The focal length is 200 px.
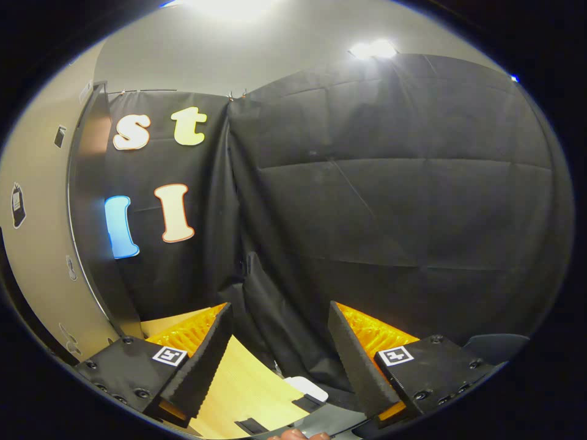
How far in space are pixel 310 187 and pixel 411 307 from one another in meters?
0.573

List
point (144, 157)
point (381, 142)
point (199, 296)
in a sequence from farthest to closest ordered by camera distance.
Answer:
point (199, 296) > point (144, 157) > point (381, 142)

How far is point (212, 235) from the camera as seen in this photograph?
0.942m

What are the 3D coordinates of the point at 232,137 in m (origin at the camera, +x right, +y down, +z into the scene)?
(-0.322, -0.507, 0.917)

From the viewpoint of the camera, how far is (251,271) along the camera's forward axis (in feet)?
3.101

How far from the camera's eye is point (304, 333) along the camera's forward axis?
0.837 m

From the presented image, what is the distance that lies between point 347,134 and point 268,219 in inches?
19.25

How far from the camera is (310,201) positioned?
2.201 feet

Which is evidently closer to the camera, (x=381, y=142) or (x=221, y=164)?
(x=381, y=142)

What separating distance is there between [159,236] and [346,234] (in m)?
0.801

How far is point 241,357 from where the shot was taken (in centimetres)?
49.9

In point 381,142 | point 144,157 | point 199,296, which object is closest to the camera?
point 381,142

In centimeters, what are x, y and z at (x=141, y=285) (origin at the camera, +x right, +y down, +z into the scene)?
(-69.8, 34.1, 64.6)

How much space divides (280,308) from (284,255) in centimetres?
34.6

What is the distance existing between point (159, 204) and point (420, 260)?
1.045 metres

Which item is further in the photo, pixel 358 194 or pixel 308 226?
pixel 308 226

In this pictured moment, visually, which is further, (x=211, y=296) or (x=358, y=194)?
(x=211, y=296)

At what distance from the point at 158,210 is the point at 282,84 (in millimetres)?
888

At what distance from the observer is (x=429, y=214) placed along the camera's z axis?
44.3 centimetres

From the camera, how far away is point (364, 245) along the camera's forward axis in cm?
56.9

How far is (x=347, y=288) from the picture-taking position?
61.0cm

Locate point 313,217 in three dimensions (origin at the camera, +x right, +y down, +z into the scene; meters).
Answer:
(0.071, -0.008, 0.667)

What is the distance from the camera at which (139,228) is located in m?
0.663
